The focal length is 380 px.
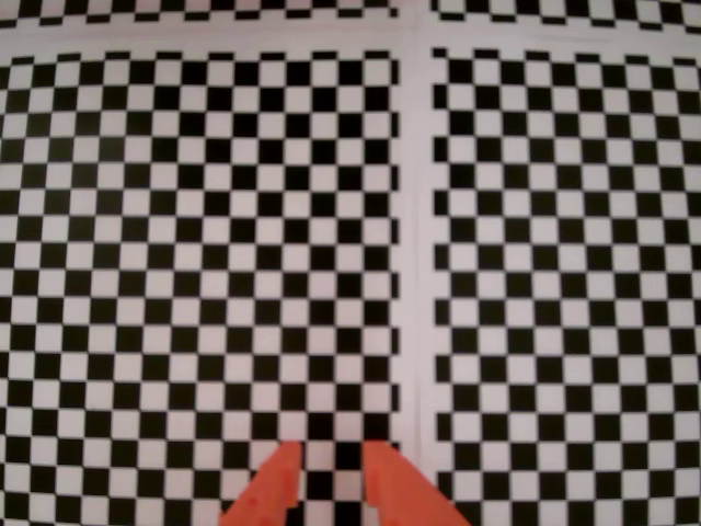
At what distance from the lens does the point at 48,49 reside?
0.102m

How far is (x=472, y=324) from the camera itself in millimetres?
100

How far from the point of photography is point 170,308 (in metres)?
0.099

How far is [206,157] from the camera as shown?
10.1cm

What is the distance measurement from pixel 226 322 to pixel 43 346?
4.8cm

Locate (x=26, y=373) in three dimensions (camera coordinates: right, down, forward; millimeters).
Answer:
(-84, 27, 98)

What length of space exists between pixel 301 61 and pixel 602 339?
108 mm

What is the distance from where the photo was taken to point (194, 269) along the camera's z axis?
0.327ft

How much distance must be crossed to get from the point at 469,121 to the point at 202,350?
0.093 m

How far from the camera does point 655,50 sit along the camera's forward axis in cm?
10.3

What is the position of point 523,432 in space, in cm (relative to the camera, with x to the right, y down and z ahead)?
(4.5, 4.2, 9.9)

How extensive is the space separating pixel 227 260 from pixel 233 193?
0.018 m

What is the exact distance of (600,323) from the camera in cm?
10.0

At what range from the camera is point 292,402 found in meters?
0.098

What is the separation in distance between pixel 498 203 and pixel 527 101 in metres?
0.029

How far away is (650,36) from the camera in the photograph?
0.339 feet

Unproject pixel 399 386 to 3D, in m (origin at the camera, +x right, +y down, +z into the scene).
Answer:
(0.013, 0.030, 0.099)

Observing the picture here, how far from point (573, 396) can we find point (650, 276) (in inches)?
1.49
